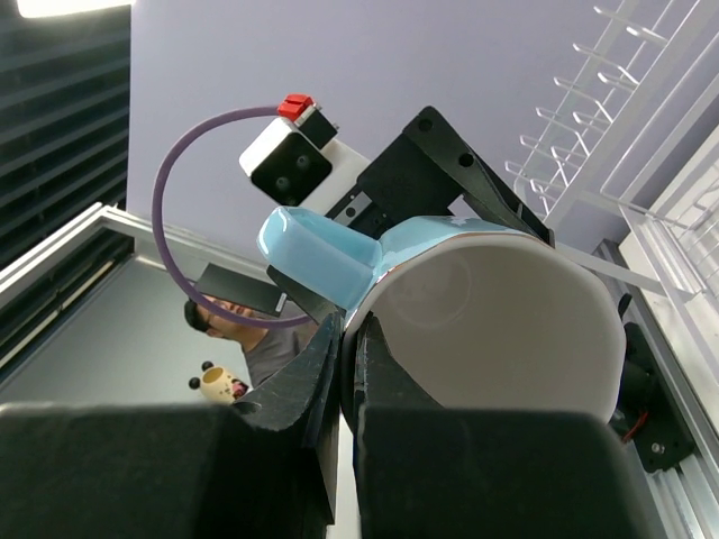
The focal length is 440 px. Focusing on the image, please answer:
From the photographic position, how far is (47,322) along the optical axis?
2900mm

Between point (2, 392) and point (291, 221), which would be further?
point (2, 392)

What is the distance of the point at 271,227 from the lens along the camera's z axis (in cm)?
14.1

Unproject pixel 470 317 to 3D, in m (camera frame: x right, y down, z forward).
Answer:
(0.041, 0.020, 0.176)

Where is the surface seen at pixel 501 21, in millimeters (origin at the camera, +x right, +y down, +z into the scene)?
(182, -334, 595)

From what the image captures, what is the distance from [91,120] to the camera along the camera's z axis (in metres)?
2.60

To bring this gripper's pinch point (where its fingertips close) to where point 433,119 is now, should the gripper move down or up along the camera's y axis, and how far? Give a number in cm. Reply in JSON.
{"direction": "up", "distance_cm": 9.9}

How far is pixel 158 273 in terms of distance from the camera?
353.3 cm

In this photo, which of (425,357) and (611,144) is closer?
(425,357)

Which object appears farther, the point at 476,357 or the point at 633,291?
the point at 633,291

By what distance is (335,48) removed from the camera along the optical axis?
2.110 feet

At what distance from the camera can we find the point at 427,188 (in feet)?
0.84

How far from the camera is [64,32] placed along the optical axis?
2171 mm

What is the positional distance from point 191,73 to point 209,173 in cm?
17.4

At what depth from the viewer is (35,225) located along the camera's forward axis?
2.50 metres

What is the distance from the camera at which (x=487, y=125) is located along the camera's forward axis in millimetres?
673

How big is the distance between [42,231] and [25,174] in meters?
0.41

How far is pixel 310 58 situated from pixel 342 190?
1.539 feet

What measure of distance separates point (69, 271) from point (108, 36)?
152.1cm

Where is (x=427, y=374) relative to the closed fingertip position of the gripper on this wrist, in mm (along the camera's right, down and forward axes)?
(29, 24, 25)

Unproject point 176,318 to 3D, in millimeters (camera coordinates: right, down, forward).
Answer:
(-1434, 386, 3295)

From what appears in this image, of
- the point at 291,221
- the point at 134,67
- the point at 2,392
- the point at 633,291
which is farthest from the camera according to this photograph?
the point at 2,392

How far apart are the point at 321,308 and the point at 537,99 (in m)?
0.56

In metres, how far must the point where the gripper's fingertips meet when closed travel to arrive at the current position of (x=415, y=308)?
0.04

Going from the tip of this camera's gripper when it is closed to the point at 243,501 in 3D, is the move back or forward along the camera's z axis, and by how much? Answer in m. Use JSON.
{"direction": "back", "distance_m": 0.109}

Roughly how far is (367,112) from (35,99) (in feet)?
7.46

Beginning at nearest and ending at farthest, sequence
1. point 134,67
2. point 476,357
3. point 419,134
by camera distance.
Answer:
1. point 476,357
2. point 419,134
3. point 134,67
